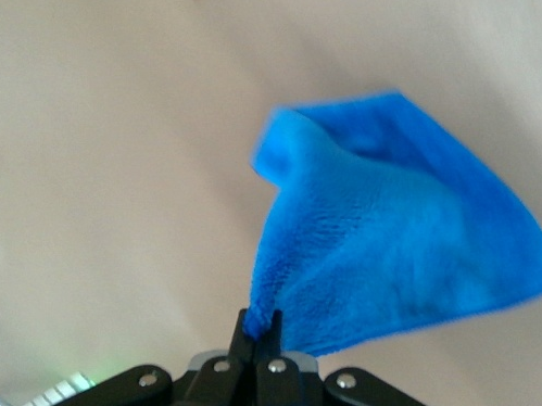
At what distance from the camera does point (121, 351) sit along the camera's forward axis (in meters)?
0.56

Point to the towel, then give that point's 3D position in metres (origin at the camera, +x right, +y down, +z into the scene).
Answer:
[396, 235], at (0.071, 0.018, 0.235)

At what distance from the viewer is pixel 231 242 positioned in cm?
43.6

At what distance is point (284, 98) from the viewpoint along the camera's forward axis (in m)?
0.37

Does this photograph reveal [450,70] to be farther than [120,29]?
No

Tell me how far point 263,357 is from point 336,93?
26.3cm

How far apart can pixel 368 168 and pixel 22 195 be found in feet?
1.62

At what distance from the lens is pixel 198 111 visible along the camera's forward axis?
0.41 m

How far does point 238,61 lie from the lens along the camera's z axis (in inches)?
14.80

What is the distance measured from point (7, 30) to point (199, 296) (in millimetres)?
383

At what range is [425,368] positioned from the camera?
38.1cm

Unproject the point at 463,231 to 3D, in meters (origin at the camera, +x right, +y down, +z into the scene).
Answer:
(0.129, 0.019, 0.277)

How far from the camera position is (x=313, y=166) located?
0.23m

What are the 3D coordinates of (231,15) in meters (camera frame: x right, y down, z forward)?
(-0.035, -0.166, 0.366)

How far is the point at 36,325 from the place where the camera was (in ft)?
2.08

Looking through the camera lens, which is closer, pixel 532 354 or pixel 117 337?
pixel 532 354

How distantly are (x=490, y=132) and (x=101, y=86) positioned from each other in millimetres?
385
